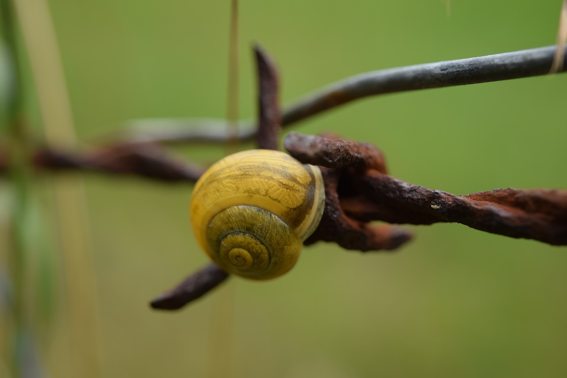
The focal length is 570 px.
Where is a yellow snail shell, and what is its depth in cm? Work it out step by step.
Location: (257, 211)
Opposite edges: (203, 250), (317, 167)
Size in pixels = √((317 - 203)² + (250 - 167)²) = 141 px
Physical size ≈ 2.0 cm
Depth = focal length · physical size / size in pixels = 570 · 2.0 / 141 = 8.1 cm
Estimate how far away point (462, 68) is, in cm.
7.0
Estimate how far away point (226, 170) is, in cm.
8.2
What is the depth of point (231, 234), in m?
0.082
